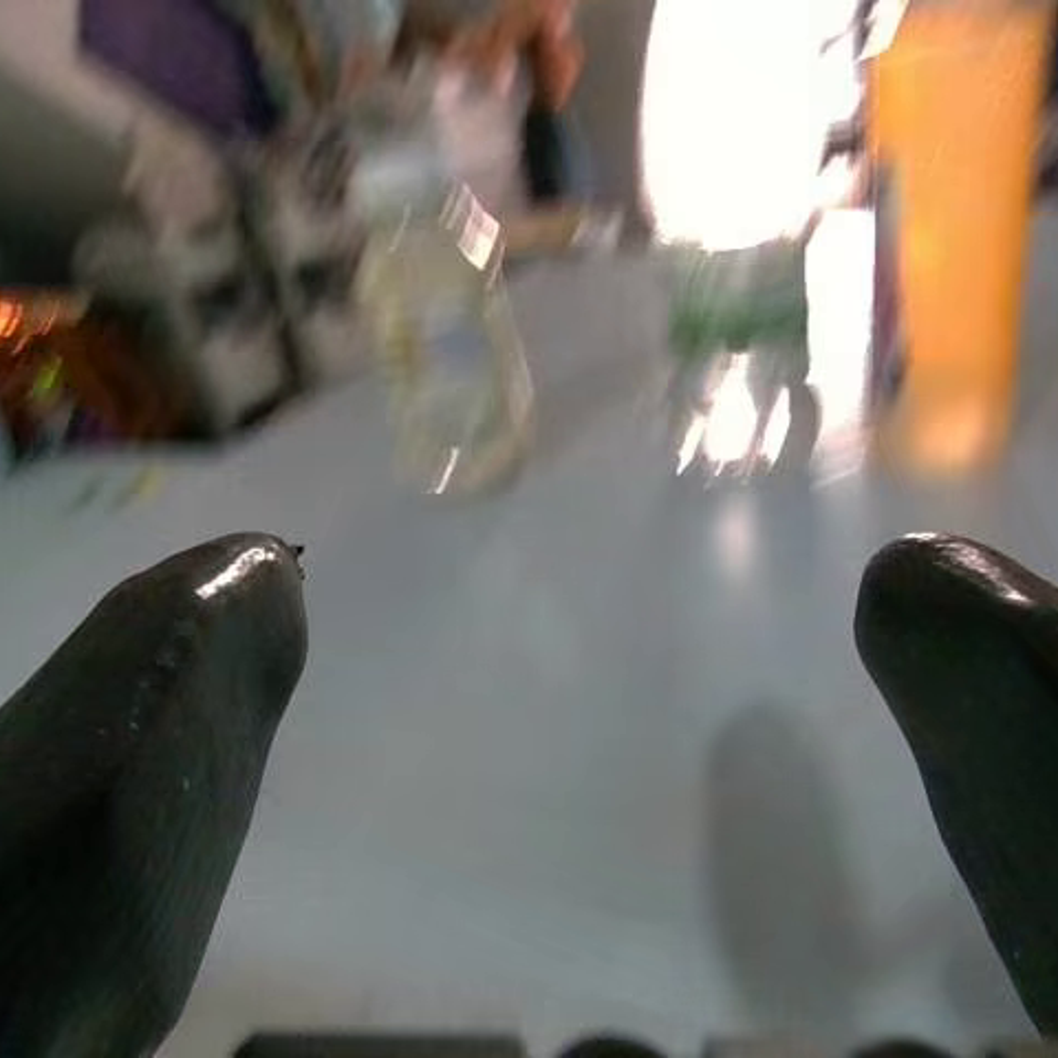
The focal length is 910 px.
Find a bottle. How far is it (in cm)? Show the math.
Location: (435, 307)
Endpoints: (417, 191), (473, 490)
Apparent span = sqrt((473 - 417)^2 + (490 - 191)^2) = 304 px
Actual span ≈ 11.9 cm
Distance from the camera = focal length * actual span / apparent span = 910 * 11.9 / 304 = 35.6 cm
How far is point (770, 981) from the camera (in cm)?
16.6
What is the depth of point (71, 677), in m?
0.07
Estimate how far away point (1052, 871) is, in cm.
7.0
